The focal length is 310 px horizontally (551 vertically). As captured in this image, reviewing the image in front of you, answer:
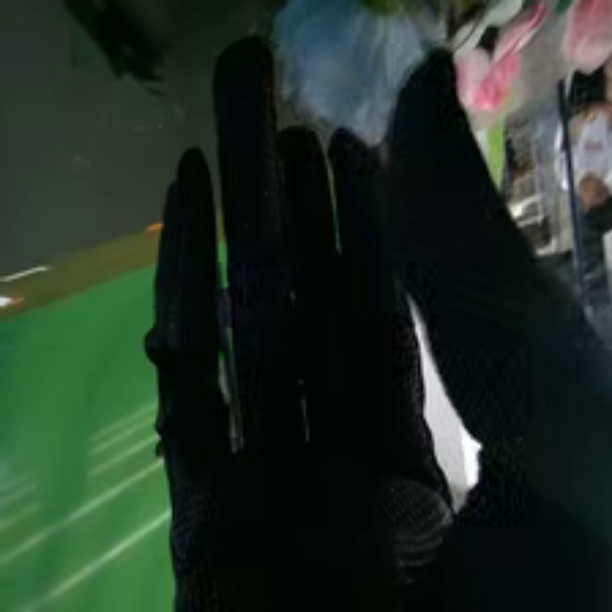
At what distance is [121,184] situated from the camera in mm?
190
